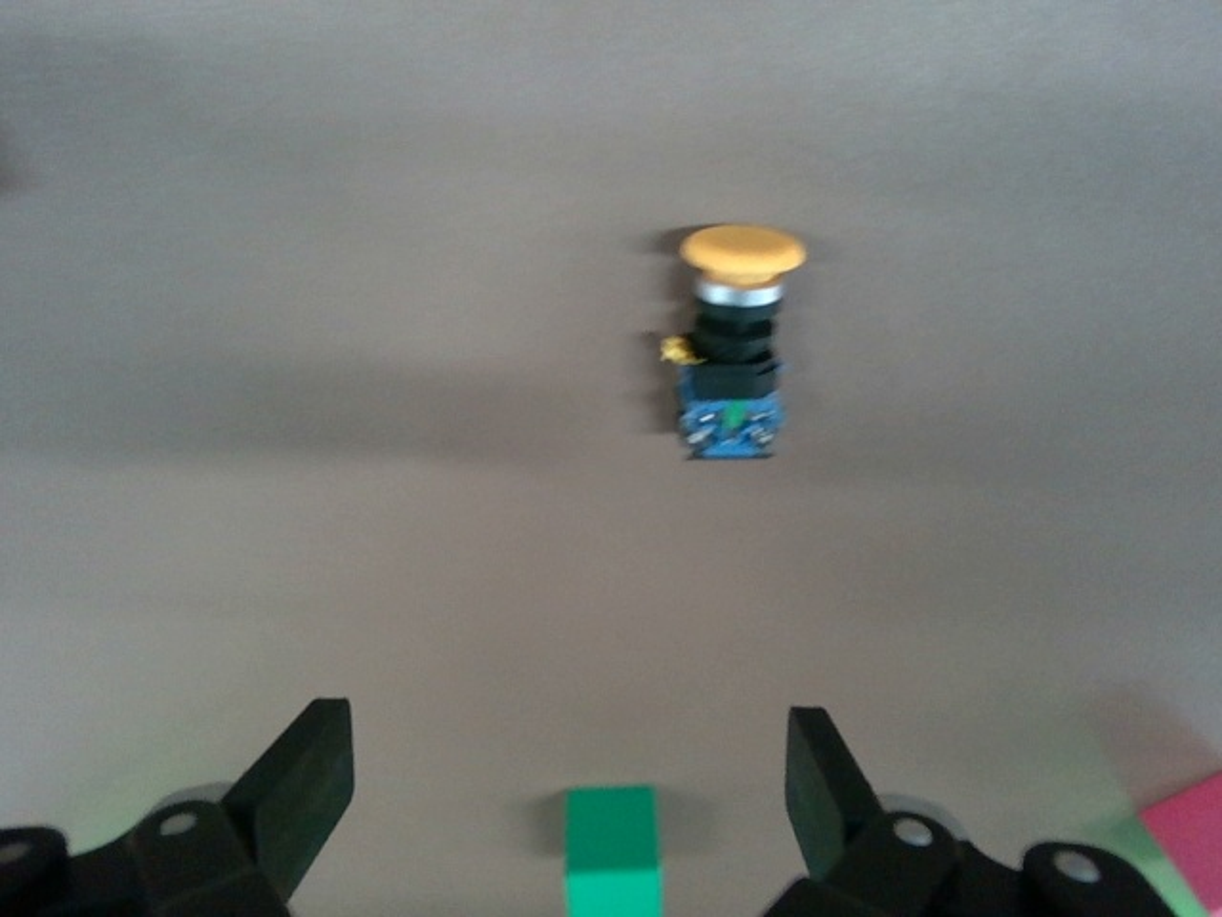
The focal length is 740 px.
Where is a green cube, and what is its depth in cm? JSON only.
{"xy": [613, 860], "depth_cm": 37.4}
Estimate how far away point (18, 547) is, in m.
0.318
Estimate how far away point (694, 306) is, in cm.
27.5
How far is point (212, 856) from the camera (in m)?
0.096
